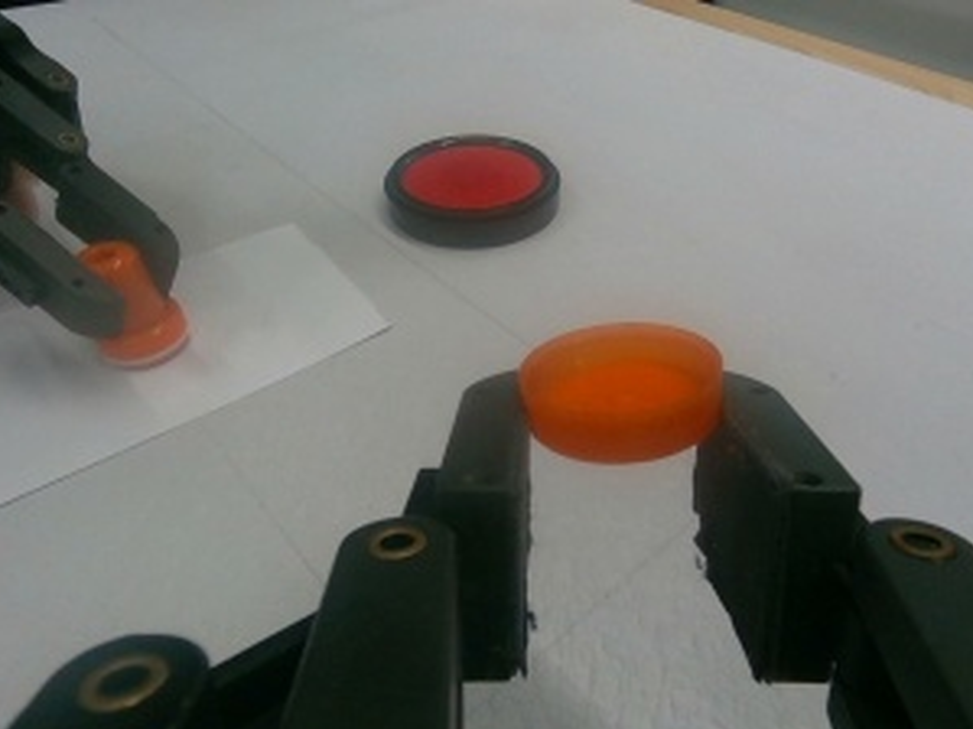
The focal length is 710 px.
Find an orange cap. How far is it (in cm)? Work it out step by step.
Pixel: (154, 336)
Edge pixels: (125, 240), (148, 365)
Size in the image = √((148 - 125)² + (365 - 240)²) = 127 px
True size ≈ 3.7 cm
Distance = focal length · true size / size in the image = 710 · 3.7 / 127 = 20.7 cm
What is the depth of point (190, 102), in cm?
35.3
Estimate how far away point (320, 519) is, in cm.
17.6
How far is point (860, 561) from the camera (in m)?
0.070
